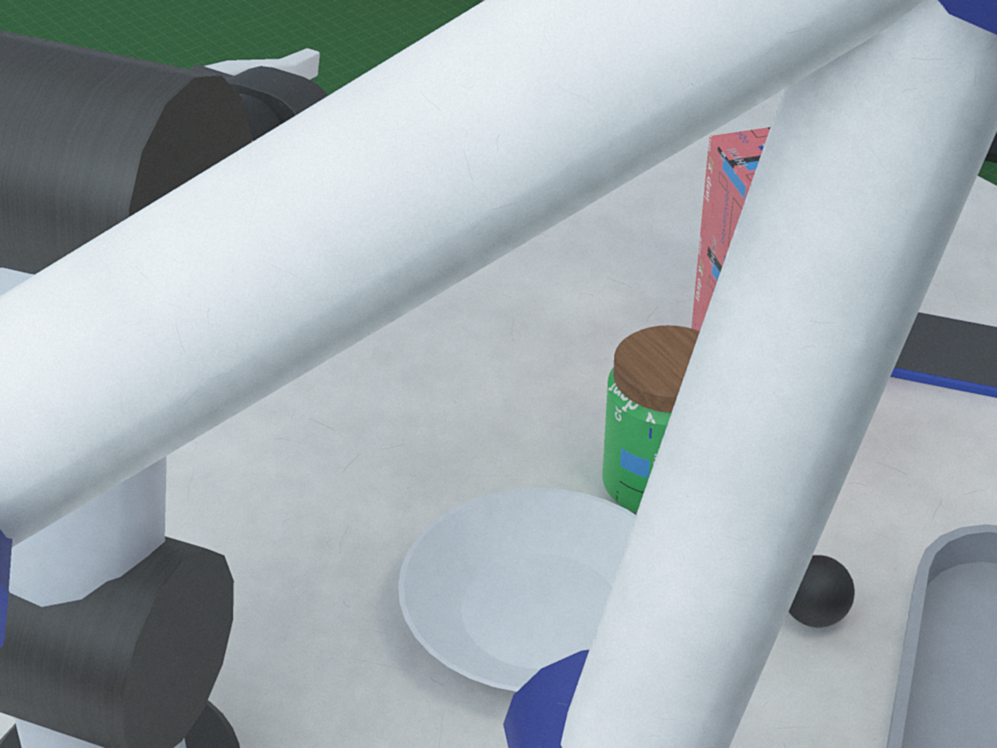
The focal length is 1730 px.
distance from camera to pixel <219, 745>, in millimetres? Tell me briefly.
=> It's roughly 846 mm from the lens.
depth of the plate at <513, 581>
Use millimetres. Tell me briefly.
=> Estimated at 979 mm.
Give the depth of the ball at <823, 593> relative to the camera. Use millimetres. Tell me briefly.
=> That's 932 mm.
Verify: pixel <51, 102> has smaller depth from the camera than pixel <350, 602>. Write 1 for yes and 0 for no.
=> 1
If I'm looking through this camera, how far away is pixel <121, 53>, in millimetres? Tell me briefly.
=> About 2738 mm from the camera.
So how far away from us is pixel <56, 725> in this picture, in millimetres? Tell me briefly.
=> 743 mm, roughly.
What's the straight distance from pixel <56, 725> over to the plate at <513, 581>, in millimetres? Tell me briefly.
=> Just about 310 mm.
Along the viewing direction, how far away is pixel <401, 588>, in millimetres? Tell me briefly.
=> Its depth is about 946 mm.
